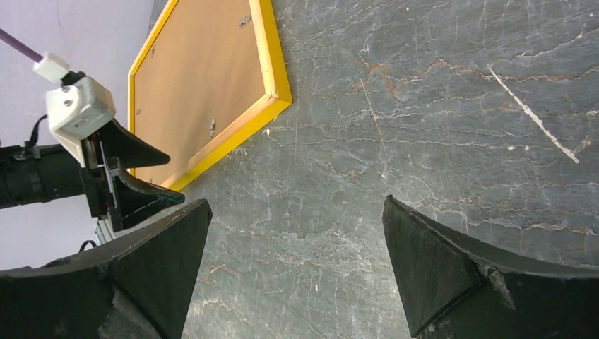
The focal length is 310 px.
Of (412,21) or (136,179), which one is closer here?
(412,21)

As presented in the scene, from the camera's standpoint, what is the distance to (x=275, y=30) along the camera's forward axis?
1.039ft

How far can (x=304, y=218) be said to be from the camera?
0.27m

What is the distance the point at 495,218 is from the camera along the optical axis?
6.51 inches

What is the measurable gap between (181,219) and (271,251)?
191mm

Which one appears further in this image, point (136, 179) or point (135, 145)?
point (135, 145)

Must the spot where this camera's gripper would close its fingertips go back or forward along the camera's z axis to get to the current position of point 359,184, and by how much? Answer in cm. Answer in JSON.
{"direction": "forward", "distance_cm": 8.2}

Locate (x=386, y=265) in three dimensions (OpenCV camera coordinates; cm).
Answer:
(6.0, 6.5, 20.9)

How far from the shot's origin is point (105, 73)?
700mm

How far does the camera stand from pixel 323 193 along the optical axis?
25.6 centimetres

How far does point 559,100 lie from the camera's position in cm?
15.2

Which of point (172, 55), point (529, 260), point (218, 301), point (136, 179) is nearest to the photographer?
point (529, 260)

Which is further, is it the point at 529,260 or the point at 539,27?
the point at 539,27

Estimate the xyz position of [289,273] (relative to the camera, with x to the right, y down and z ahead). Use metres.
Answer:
(-0.007, 0.092, 0.273)

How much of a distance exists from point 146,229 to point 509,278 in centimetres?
10.2

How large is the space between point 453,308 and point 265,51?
281mm

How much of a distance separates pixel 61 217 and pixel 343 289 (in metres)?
0.79

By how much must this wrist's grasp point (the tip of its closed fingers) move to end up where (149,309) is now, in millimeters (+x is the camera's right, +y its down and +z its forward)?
(-42, 24, -60)

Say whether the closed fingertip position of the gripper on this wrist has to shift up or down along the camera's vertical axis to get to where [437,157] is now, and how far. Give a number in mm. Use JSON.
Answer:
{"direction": "up", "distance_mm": 25}

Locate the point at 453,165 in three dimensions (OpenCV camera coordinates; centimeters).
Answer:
(9.4, -0.3, 18.4)

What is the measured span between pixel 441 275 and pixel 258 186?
24.5 centimetres

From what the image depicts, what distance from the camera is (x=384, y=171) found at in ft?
0.71

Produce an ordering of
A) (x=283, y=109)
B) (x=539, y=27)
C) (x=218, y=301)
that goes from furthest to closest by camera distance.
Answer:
1. (x=218, y=301)
2. (x=283, y=109)
3. (x=539, y=27)

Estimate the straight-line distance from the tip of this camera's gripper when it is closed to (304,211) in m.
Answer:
0.12

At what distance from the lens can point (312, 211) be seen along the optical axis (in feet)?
0.86

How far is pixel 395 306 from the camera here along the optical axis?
20.0cm

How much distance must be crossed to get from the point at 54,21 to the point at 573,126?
840 mm
